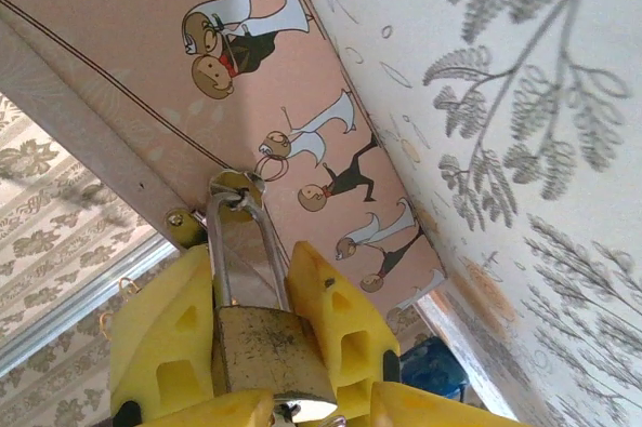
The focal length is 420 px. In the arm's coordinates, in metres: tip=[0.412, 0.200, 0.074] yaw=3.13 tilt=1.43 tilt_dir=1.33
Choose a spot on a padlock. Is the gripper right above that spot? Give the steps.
Padlock: at (264, 351)
Spot straight below the gripper: (318, 403)
Error right in the picture ≈ -0.015 m
Error up in the picture ≈ -0.006 m (as if seen from straight overhead; perspective puts the point's pixel above the landing spot)
Picture right, in the arm's axes = (cos(yaw), sin(yaw)) = (cos(3.13), sin(3.13)) = (-1.000, 0.012)
Picture up, in the arm's axes = (-sin(yaw), cos(yaw)) = (-0.012, -1.000)
Move = error right × picture right + error up × picture up = -0.015 × (-1.000, 0.012) + (-0.006) × (-0.012, -1.000) = (0.015, 0.006) m
Goal = tip + move = (0.412, 0.200) + (0.015, 0.006) = (0.427, 0.206) m
Length of the move = √(0.015² + 0.006²) = 0.016 m
Lined up (within 0.02 m)? 0.016 < 0.02, so yes
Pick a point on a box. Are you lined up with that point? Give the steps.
Box: at (321, 114)
Spot straight below the gripper: (318, 403)
Error right in the picture ≈ -0.057 m
Error up in the picture ≈ -0.066 m (as if seen from straight overhead; perspective puts the point's pixel above the landing spot)
Picture right, in the arm's axes = (cos(yaw), sin(yaw)) = (cos(3.13), sin(3.13)) = (-1.000, 0.012)
Picture up, in the arm's axes = (-sin(yaw), cos(yaw)) = (-0.012, -1.000)
Move = error right × picture right + error up × picture up = -0.057 × (-1.000, 0.012) + (-0.066) × (-0.012, -1.000) = (0.058, 0.065) m
Goal = tip + move = (0.412, 0.200) + (0.058, 0.065) = (0.470, 0.265) m
Length of the move = √(0.058² + 0.065²) = 0.087 m
Lined up (within 0.02 m)? 0.087 ≥ 0.02, so no
